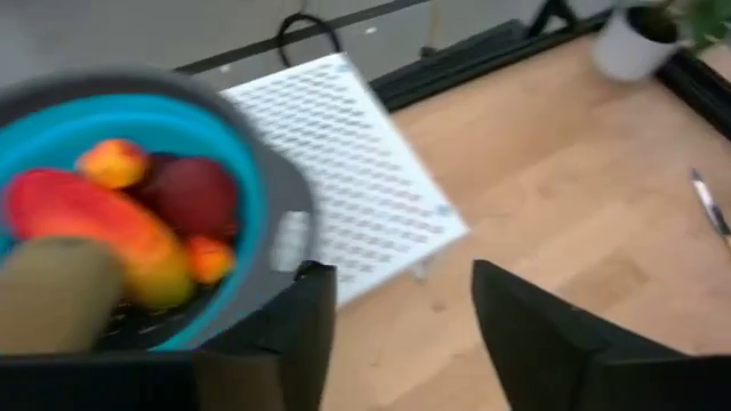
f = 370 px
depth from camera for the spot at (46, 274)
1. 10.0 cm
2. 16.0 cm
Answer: 2
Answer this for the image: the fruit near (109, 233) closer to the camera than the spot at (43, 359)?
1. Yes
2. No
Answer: 2
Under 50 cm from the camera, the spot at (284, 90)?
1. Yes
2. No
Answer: 1
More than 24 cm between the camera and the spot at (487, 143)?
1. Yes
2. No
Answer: 1
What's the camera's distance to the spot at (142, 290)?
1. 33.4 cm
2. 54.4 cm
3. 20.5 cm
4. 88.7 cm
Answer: 3
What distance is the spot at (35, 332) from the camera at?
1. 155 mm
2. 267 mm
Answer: 1
